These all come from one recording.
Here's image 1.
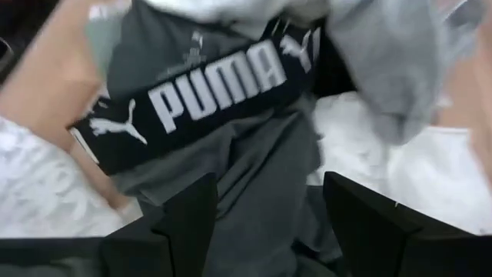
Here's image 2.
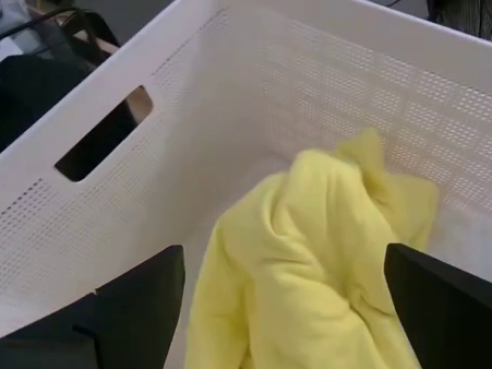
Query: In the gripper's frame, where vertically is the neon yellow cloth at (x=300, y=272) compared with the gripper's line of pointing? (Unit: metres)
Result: 0.060 m down
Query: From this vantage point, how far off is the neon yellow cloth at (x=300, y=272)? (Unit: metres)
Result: 0.209 m
